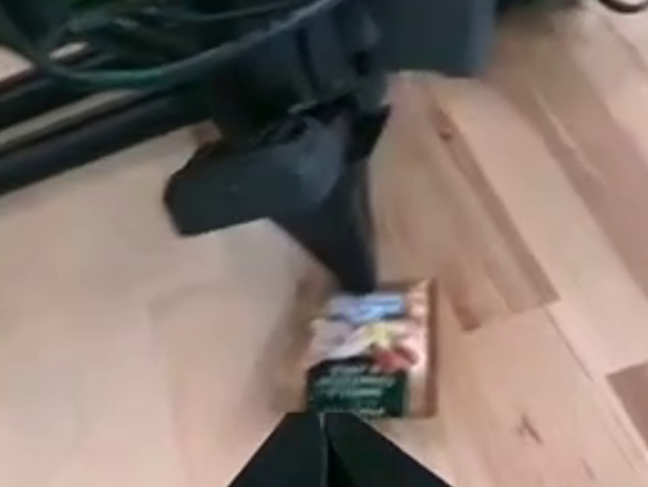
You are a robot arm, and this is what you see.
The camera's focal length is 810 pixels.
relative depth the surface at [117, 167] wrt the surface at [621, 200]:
2.7in
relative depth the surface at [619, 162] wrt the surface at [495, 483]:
3.1in
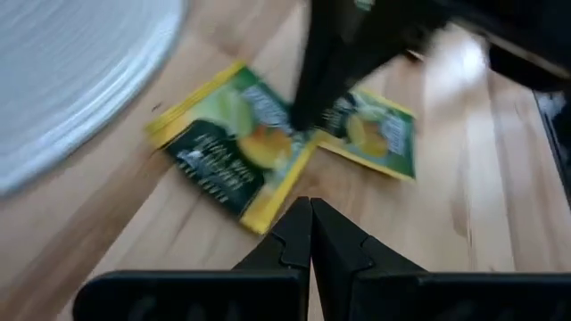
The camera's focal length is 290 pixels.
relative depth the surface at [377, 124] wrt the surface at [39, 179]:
3.6in
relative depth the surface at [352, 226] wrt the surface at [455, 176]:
-5.2in
